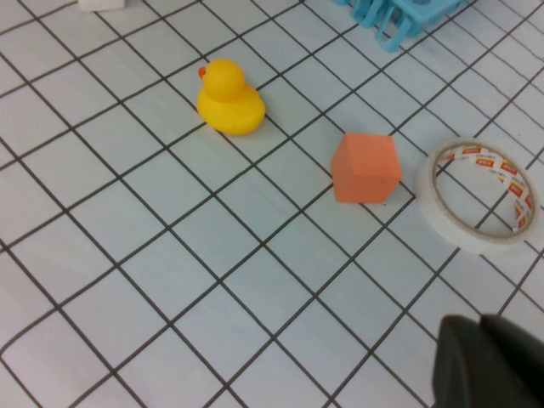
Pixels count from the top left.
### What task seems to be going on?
Unclear; perhaps picking up tabletop objects

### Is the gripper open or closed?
Can't tell from this view

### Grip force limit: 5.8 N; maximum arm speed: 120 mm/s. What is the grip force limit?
5.8 N

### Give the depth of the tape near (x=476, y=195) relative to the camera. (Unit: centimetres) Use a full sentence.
The z-distance from the camera to the tape near (x=476, y=195) is 41.2 cm.

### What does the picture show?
A yellow rubber duck, an orange block, a roll of tape and a partly visible blue plastic item sit on a white surface with a black grid, with a dark object at the lower right edge.

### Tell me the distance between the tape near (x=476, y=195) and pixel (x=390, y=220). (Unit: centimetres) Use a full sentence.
Measured in 3D, the distance from the tape near (x=476, y=195) to pixel (x=390, y=220) is 8.5 cm.

